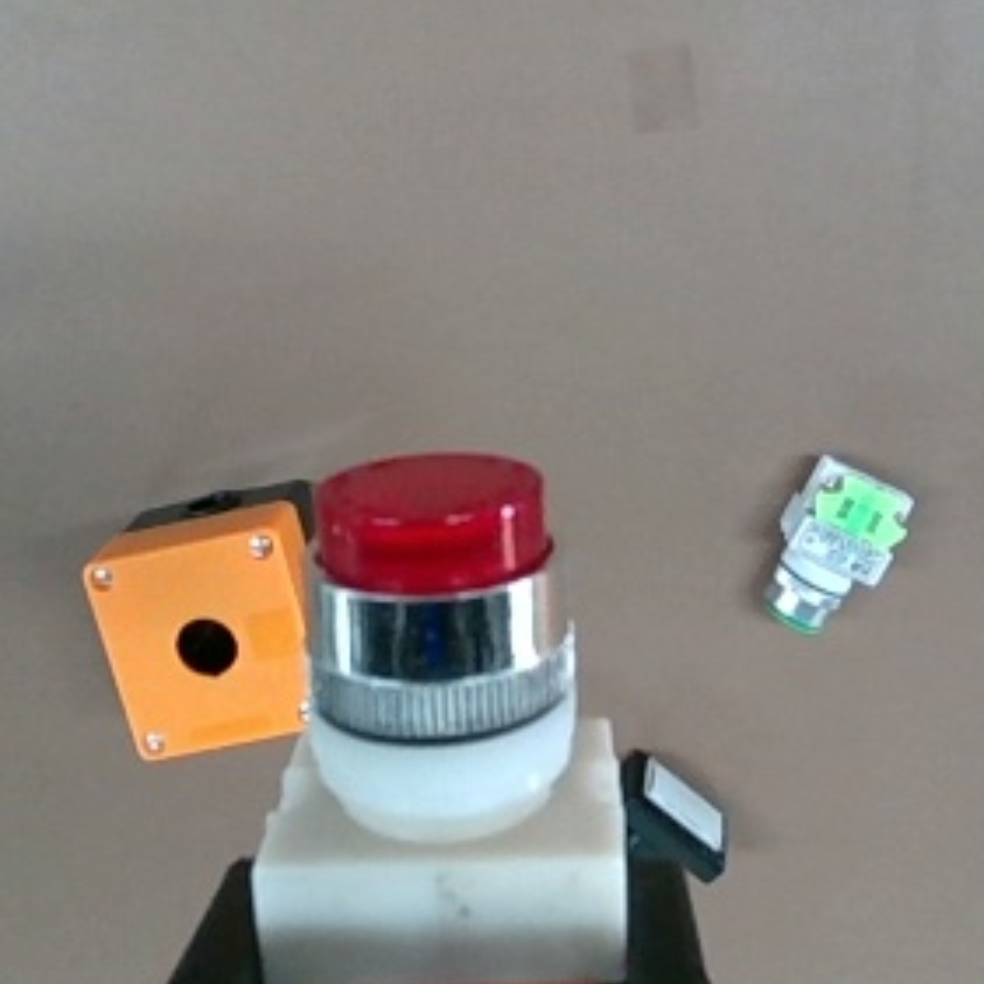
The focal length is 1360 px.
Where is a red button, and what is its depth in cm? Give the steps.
Location: (411, 527)
Endpoints: (321, 533), (544, 515)
Apparent span = sqrt((544 - 321)**2 + (533 - 515)**2) = 224 px
True span ~ 2.2 cm
Distance from the camera = focal length * true span / apparent span = 1360 * 2.2 / 224 = 13.4 cm
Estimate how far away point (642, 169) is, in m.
0.50
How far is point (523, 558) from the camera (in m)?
0.13
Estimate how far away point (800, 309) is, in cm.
51.2
